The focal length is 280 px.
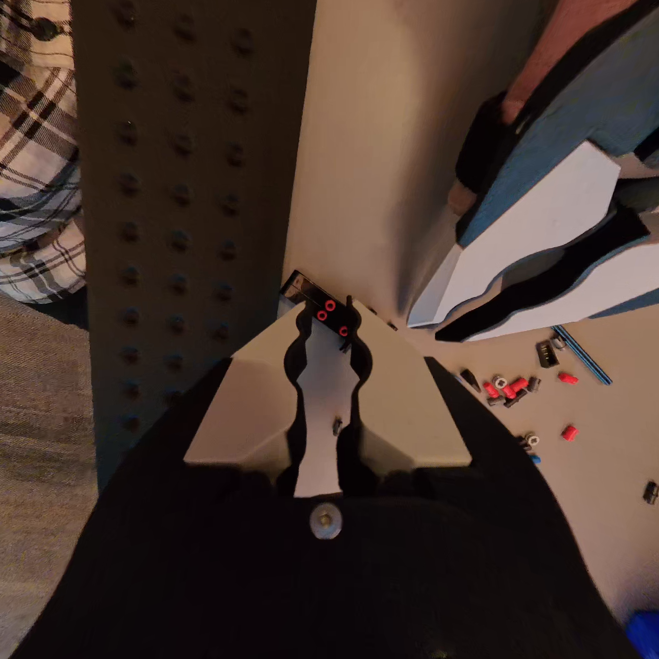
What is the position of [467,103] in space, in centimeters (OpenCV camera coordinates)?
(7.1, -11.6, 14.2)

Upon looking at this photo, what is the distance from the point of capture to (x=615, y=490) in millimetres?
207

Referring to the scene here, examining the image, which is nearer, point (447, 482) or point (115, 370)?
point (447, 482)

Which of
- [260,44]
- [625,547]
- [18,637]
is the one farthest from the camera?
[18,637]

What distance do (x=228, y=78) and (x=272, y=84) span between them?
0.062 ft

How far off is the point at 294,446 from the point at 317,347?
4.11 inches

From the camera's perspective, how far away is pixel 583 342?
177 mm

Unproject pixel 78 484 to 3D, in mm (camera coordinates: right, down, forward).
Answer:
(-942, 581, 1039)

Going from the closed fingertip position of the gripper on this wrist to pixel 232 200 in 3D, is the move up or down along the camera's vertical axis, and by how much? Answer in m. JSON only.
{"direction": "up", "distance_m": 0.048}

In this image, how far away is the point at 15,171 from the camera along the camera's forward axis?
0.157m

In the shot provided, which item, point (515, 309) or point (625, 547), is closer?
point (515, 309)

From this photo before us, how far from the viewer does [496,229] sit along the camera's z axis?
0.306 ft

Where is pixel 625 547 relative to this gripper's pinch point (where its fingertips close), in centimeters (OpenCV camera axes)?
(23.7, 19.0, 6.9)

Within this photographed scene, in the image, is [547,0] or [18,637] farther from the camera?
[18,637]

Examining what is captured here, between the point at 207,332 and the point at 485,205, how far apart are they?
139 mm

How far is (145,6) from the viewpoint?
0.373ft

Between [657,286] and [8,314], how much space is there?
1390mm

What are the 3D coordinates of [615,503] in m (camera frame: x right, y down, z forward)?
(0.218, 0.133, 0.211)

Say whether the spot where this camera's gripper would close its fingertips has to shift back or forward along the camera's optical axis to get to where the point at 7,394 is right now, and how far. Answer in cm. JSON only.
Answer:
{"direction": "forward", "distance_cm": 79.8}

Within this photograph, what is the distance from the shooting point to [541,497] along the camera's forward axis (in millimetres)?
57

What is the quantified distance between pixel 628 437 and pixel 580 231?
201 millimetres

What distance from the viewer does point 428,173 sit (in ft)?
0.494

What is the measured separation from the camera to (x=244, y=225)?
13.8cm

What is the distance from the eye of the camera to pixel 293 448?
72mm

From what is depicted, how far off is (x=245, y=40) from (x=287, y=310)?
4.84 inches

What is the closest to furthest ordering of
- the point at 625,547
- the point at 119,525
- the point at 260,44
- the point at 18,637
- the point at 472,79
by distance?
the point at 119,525 < the point at 260,44 < the point at 472,79 < the point at 625,547 < the point at 18,637

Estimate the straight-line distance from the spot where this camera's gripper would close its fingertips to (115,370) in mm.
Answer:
126
